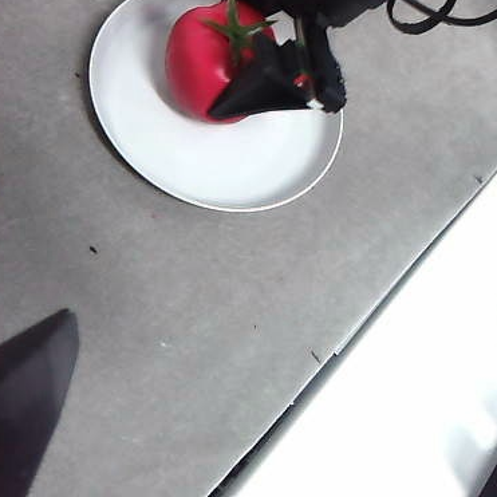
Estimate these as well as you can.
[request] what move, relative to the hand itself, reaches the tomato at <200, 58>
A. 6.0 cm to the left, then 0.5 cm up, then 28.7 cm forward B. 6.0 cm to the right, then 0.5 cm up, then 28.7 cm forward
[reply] A.
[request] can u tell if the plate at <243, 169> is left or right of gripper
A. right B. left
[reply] B.
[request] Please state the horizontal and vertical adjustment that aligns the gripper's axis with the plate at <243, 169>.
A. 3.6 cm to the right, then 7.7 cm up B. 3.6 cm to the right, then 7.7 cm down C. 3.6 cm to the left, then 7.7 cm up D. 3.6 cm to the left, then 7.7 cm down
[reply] D.
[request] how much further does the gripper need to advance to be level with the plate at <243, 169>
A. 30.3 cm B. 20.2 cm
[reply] A.
